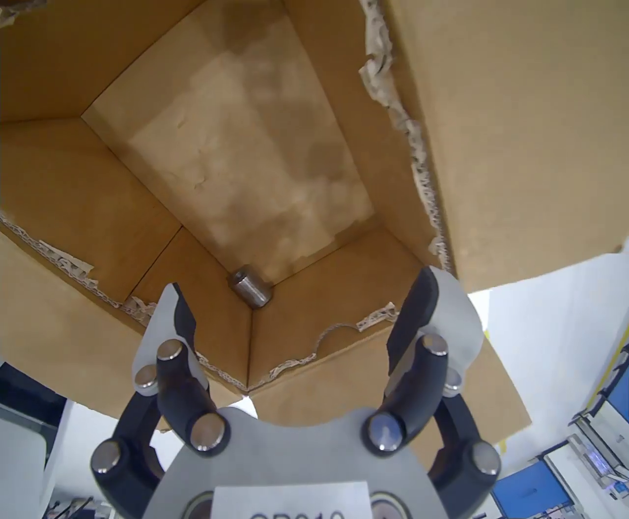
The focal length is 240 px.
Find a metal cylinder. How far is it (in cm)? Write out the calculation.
Location: (252, 289)
Edges: (236, 271), (266, 302)
Span in the image = √((266 - 236)² + (302 - 271)²) = 43 px
Actual span ≈ 6.1 cm
Depth = focal length × actual span / span in the image = 240 × 6.1 / 43 = 34.0 cm
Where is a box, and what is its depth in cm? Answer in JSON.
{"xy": [186, 143], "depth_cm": 25.1}
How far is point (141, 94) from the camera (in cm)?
22.2
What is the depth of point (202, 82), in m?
0.224
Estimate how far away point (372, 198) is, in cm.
30.1
